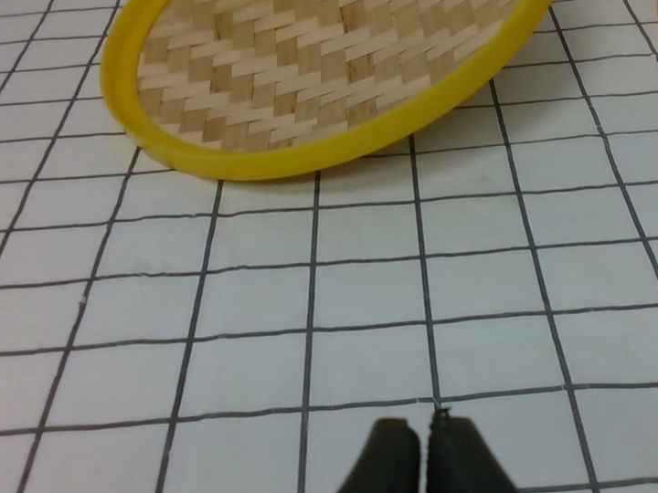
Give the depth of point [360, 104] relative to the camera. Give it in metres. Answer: Looks like 0.410 meters.
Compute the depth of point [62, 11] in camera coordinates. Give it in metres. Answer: Maybe 0.571 meters.
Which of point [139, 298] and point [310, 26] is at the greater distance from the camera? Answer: Point [310, 26] lies farther out.
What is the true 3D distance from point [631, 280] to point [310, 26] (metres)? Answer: Estimated: 0.242 meters.
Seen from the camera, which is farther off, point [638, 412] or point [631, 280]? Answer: Looks like point [631, 280].
